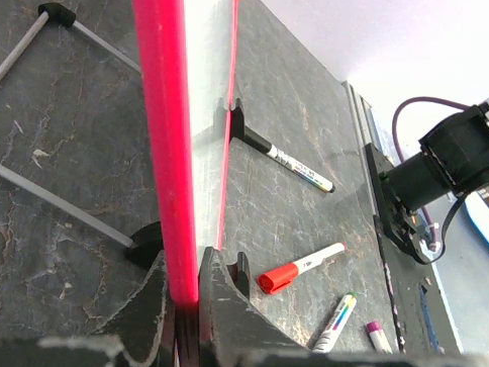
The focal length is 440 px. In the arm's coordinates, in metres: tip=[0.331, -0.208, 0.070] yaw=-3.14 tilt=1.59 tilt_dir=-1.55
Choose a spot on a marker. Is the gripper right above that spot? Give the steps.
Marker: at (331, 332)
Spot straight below the gripper: (95, 329)
Error right in the image ~ 0.176 m
Error up in the image ~ 0.048 m
Image right, in the arm's axes = (cos(yaw), sin(yaw)) = (cos(-3.14), sin(-3.14)) = (-1.000, -0.002)
Image up, in the arm's axes = (-sin(yaw), cos(yaw)) = (0.002, -1.000)
Move = error right * image right + error up * image up = 0.176 * (-1.000, -0.002) + 0.048 * (0.002, -1.000) = (-0.176, -0.048) m
Target = tip + move = (0.331, -0.208) + (-0.176, -0.048) = (0.155, -0.256) m
Length of the move = sqrt((-0.176)**2 + (-0.048)**2) = 0.182 m
Lined up (within 0.02 m)? 0.182 >= 0.02, so no
